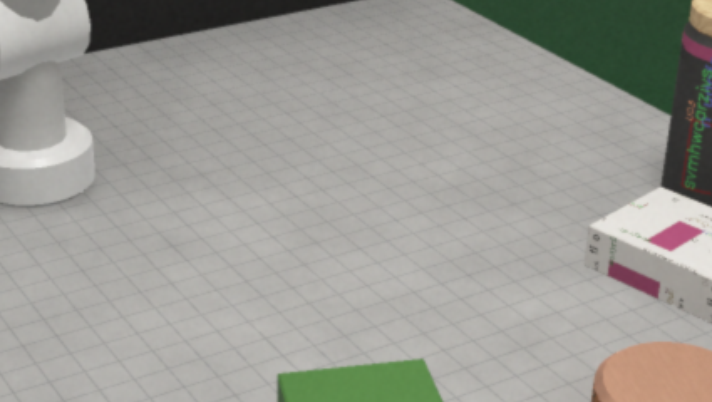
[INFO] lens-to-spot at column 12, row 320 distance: 82.8 centimetres.
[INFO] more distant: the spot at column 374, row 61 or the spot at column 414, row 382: The spot at column 374, row 61.
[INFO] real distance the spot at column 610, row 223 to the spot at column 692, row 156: 9.4 centimetres.
